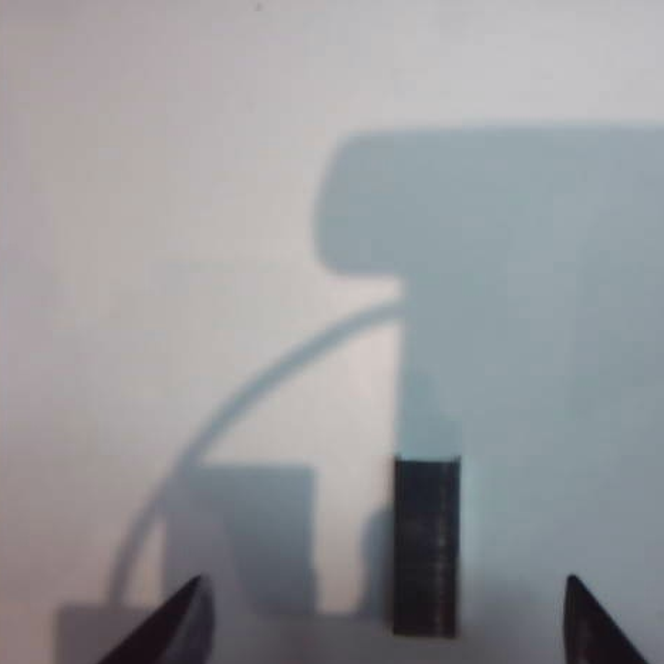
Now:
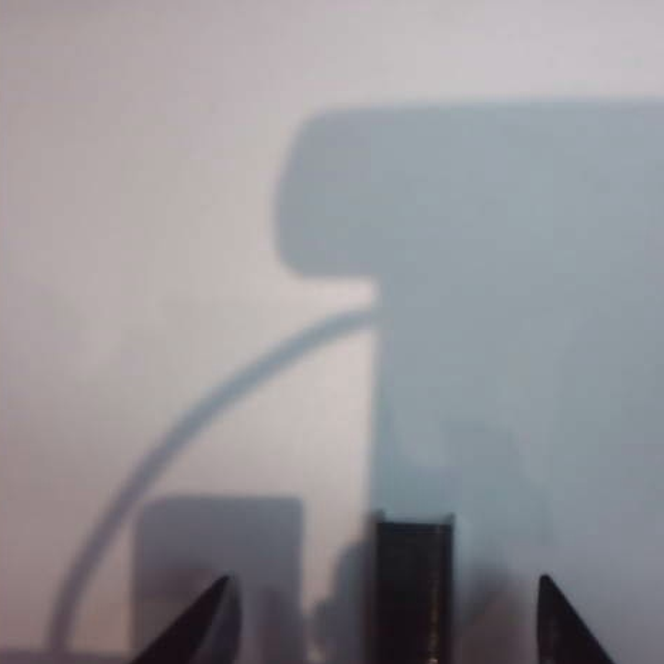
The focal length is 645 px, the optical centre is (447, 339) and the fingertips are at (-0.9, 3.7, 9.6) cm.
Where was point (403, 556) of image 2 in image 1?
[416, 489]
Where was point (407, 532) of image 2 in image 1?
[419, 468]
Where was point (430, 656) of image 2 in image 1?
[438, 575]
